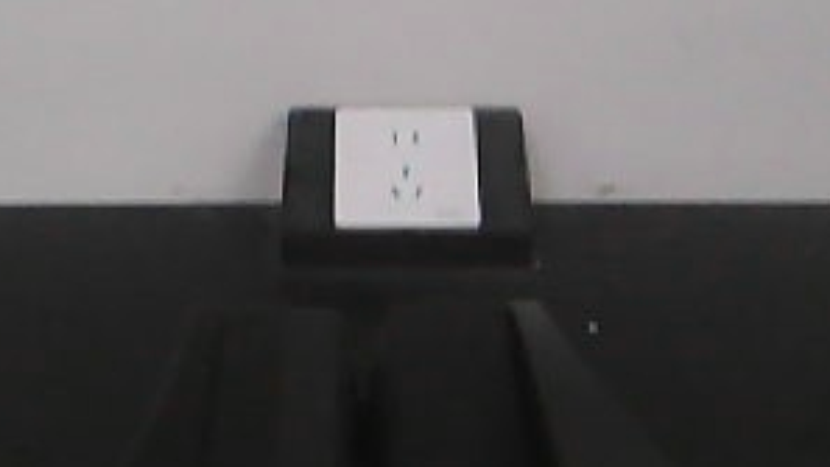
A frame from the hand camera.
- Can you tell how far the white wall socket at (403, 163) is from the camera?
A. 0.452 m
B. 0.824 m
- B. 0.824 m
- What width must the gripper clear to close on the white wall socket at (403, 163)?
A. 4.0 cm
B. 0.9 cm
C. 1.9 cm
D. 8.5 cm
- D. 8.5 cm
